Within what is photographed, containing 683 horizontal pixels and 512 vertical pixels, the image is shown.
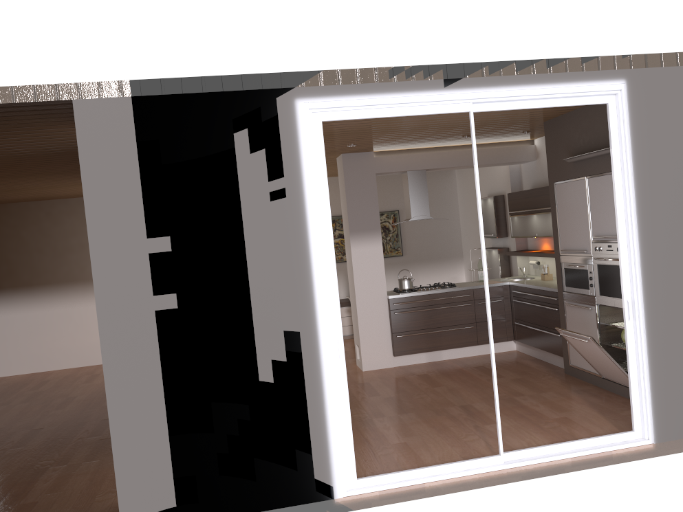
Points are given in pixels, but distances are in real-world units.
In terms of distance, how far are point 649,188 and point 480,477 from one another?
2.37m

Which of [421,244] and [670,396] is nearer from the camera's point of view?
[670,396]

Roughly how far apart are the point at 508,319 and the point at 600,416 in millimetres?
2762

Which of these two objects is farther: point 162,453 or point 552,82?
point 552,82

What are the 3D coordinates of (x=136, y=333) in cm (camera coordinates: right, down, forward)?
(-127, 48, 378)

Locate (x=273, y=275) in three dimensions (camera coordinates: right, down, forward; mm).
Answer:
(-437, 128, 3919)

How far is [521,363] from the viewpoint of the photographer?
282 inches

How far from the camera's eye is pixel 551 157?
6360 millimetres

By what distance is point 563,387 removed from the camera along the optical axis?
602cm

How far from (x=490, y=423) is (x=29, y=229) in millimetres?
7831

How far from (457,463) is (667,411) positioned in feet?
5.32

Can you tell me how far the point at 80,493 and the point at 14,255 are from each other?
20.4 feet

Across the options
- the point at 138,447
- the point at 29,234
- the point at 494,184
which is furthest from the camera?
the point at 29,234

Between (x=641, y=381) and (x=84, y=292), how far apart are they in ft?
27.2

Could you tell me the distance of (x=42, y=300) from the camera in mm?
9686

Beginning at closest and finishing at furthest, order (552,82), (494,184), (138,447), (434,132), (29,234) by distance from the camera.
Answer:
1. (138,447)
2. (552,82)
3. (434,132)
4. (494,184)
5. (29,234)

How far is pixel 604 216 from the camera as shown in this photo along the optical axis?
5.57m

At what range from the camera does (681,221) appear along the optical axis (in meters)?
4.40

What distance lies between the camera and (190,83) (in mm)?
3807

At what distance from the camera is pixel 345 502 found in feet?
13.2

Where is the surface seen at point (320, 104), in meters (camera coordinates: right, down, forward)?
(-0.13, -0.98, 3.95)

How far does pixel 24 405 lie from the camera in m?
7.52
